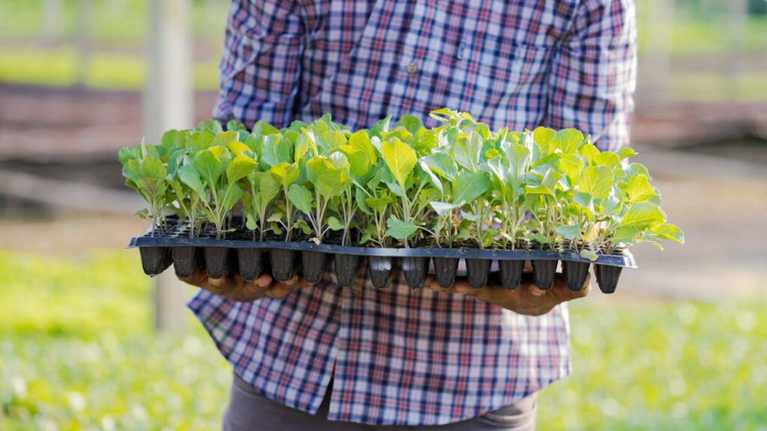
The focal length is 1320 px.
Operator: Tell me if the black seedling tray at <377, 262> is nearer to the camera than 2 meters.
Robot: Yes
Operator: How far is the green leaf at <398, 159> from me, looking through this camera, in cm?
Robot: ~136.7 centimeters
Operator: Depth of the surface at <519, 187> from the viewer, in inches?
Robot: ~54.1 inches
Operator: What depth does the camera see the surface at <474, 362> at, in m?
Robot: ~1.643 meters
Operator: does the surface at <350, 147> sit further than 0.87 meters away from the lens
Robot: Yes
